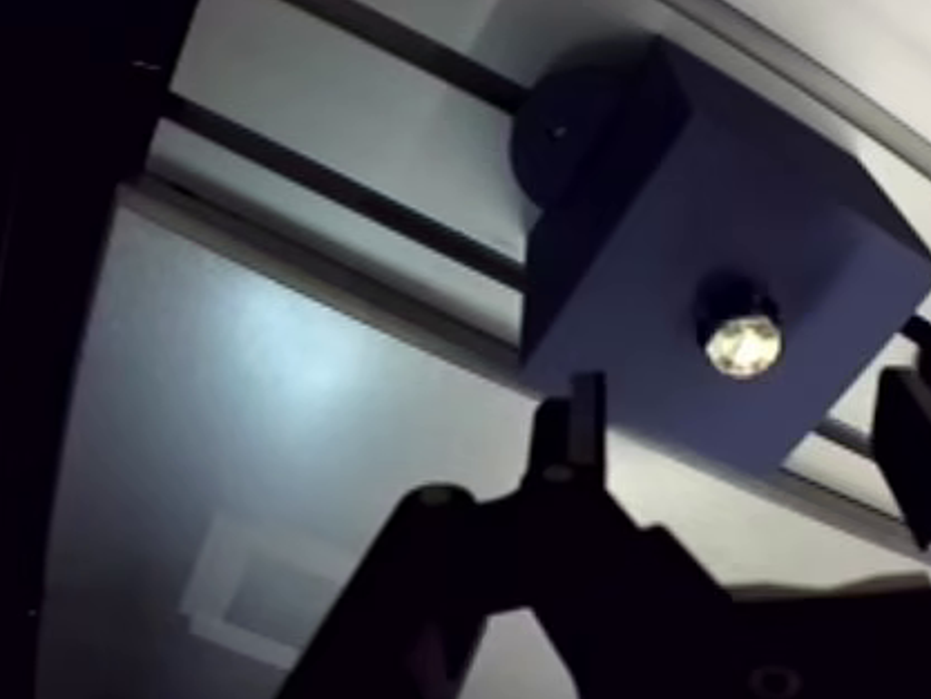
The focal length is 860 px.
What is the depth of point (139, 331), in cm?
25.7
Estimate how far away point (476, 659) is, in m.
0.36
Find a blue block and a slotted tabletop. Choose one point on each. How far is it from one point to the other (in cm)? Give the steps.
Blue block: pixel (679, 219), depth ≈ 18.2 cm
Slotted tabletop: pixel (277, 398), depth ≈ 27.4 cm
Gap in the image plane ≈ 13.3 cm
Depth gap = 27.4 - 18.2 = 9.2 cm
Straight-line distance = sqrt(gap in the image plane^2 + depth gap^2) = sqrt(13.3^2 + 9.2^2) = 16.2 cm
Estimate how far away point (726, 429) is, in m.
0.21
